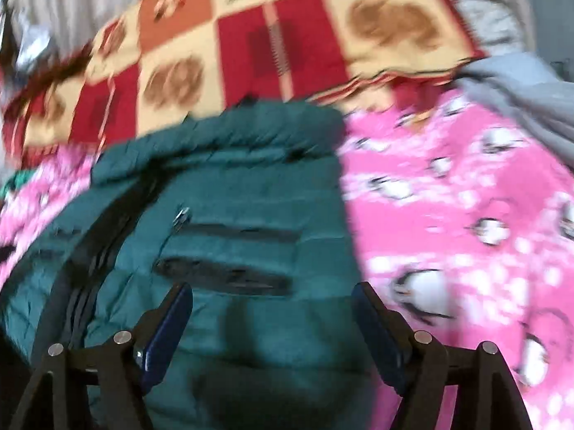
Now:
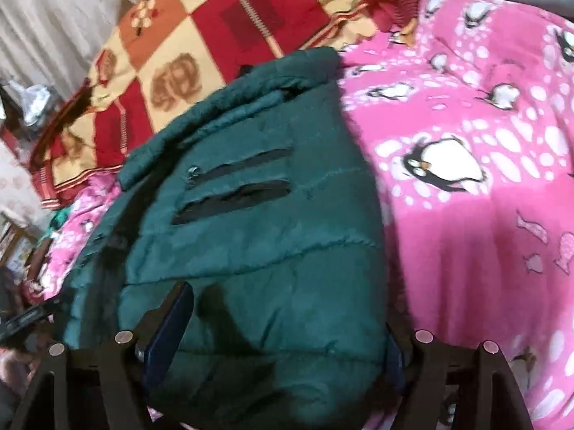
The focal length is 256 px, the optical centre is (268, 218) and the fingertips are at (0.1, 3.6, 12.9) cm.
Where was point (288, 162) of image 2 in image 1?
[290, 255]
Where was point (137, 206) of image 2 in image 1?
[112, 224]
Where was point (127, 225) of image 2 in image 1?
[98, 242]
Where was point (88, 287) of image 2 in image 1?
[46, 296]
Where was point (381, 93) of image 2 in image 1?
[380, 187]
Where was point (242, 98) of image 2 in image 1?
[247, 142]
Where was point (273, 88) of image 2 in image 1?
[280, 143]
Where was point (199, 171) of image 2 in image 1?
[189, 216]
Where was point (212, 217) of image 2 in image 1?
[204, 287]
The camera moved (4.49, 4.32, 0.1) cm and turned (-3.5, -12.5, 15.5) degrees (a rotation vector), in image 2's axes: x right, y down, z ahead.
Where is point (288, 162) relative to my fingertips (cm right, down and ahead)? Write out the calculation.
Same point in image 1: (290, 255)
Lens distortion: small
With the camera's turn undone = (290, 255) rotated by (3.5, 12.5, -15.5) degrees = (355, 225)
Parallax in x = 355 - 288 = 67 px
Pixels from centre = 355 - 268 = 87 px
Depth = (focal length * move right - pixels from centre * move ahead) / parallax = (256 * 4.49 - 87 * 0.1) / 67 = (1149.44 - 8.7) / 67 = 1140.74 / 67 = 17.0 cm
Right of the camera = (x - centre x) * depth / focal length = (288 - 268) * 17.0 / 256 = 1.3 cm
Down from the camera = (y - centre y) * depth / focal length = (162 - 218) * 17.0 / 256 = -3.7 cm
Offset = (right, down, depth) - fingertips = (1.3, -3.7, 17.0) - (0.1, 3.6, 12.9) = (1.2, -7.3, 4.1) cm
Between the fingers? no
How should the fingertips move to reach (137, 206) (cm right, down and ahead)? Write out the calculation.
Same point in image 1: (112, 224)
Lens distortion: too large to triangulate
Depth by eye: about 27.5 cm
Right of the camera: about -15.5 cm
Down from the camera: about -1.4 cm
Offset = (right, down, depth) - fingertips = (-15.5, -1.4, 27.5) - (0.1, 3.6, 12.9) = (-15.6, -5.0, 14.6) cm
Between the fingers? no
